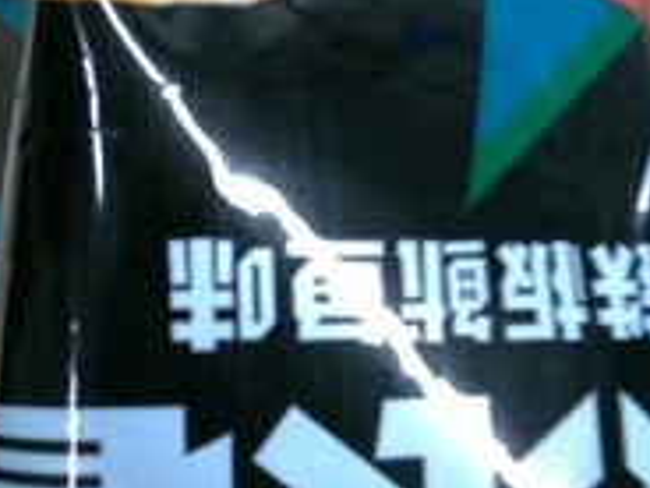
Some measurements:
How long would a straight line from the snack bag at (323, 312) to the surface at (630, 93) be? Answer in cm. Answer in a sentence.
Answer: A string stretched from the snack bag at (323, 312) to the surface at (630, 93) would measure 3.0 cm.
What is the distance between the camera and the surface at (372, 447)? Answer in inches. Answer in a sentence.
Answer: The surface at (372, 447) is at a depth of 2.3 in.
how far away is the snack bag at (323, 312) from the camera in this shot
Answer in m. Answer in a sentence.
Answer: The distance between the lens and the snack bag at (323, 312) is 0.058 m.
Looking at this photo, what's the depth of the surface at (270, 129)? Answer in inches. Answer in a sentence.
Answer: Looking through the camera, the surface at (270, 129) is about 2.3 in away.
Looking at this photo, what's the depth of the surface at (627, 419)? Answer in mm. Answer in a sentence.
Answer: The surface at (627, 419) has a depth from the camera of 65 mm.
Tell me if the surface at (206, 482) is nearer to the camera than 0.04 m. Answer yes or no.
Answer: no
